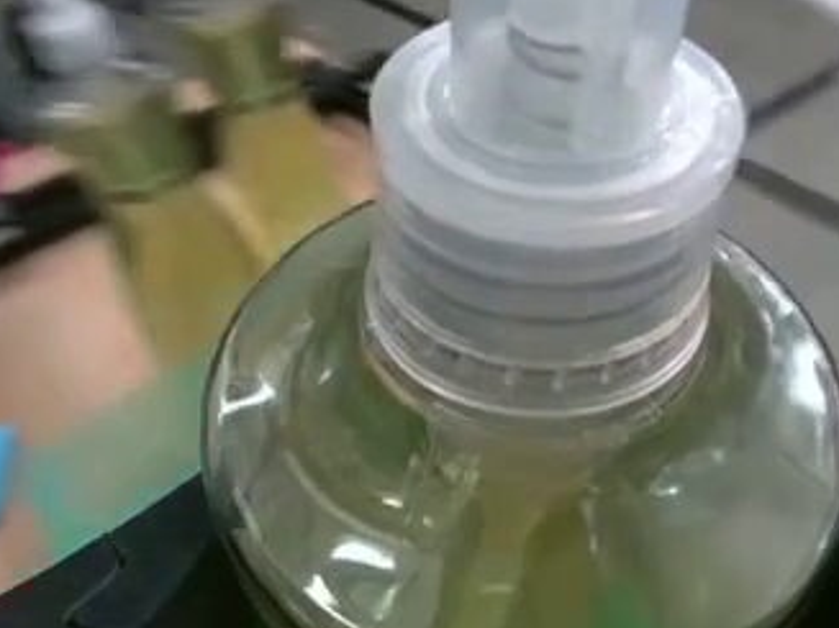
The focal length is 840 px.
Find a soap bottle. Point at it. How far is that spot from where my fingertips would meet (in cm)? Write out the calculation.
Where the fingertips would meet: pixel (520, 470), depth: about 10.9 cm
Soap bottle: pixel (111, 119), depth: about 36.3 cm
Ahead = object depth - fingertip depth = 36.3 - 10.9 = 25.4 cm
Right of the fingertips: about -15.3 cm
Down from the fingertips: about -10.9 cm
Total distance = sqrt(ahead^2 + right^2 + down^2) = sqrt(25.4^2 + (-15.3)^2 + (-10.9)^2) = 31.6 cm
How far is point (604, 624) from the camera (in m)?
0.07
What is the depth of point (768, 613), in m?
0.07
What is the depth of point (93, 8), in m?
0.35
